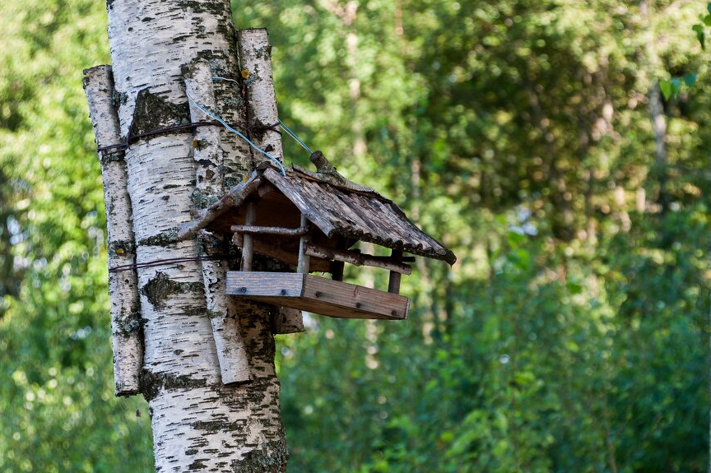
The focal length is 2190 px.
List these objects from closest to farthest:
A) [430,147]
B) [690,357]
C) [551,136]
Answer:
[690,357] → [430,147] → [551,136]

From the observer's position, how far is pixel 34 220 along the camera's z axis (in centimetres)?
3600

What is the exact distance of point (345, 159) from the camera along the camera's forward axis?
101ft

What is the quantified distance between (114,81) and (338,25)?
29730mm

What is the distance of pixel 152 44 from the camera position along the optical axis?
5.00 meters

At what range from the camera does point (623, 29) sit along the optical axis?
119 feet

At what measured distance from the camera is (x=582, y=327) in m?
14.6

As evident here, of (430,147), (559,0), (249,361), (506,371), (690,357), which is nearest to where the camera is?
(249,361)

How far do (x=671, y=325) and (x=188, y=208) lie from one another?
1231 centimetres

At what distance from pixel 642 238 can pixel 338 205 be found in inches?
738

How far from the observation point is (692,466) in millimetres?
14681

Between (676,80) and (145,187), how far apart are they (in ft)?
13.7

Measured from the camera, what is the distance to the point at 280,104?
120 ft

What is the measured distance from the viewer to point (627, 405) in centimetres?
1409

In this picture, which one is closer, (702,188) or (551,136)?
(702,188)

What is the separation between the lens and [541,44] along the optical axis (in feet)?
123

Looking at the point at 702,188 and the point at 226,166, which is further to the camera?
the point at 702,188

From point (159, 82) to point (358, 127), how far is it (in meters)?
29.4

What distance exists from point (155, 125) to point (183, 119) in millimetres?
63

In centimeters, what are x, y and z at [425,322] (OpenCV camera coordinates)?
(55, 69, 1742)

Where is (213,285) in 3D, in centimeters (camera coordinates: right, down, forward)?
(-31, 11, 476)

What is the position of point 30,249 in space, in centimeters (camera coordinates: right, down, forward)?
(-568, 23, 3809)

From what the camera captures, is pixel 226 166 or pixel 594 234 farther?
pixel 594 234
